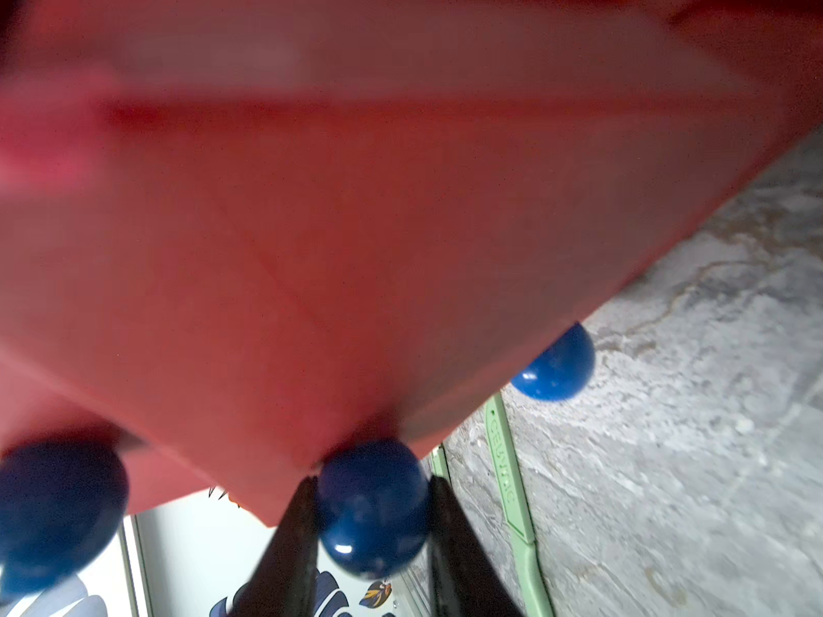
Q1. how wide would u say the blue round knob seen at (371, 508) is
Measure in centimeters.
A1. 2.6 cm

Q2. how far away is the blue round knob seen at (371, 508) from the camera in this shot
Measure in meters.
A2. 0.077 m

